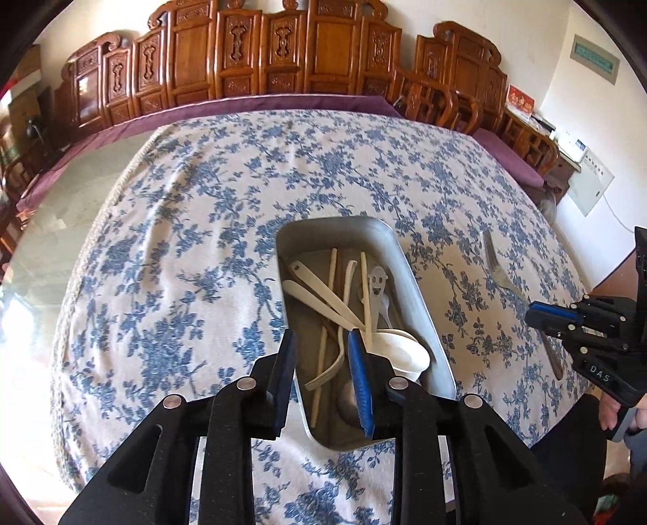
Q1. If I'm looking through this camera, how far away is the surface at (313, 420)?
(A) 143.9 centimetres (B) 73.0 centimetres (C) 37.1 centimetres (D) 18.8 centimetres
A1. (D)

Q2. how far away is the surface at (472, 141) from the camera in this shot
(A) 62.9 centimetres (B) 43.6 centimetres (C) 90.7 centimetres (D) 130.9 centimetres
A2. (A)

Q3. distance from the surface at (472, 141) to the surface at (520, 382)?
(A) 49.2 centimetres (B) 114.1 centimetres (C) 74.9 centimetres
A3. (C)

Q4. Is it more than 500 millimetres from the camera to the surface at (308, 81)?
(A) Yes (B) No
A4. (A)

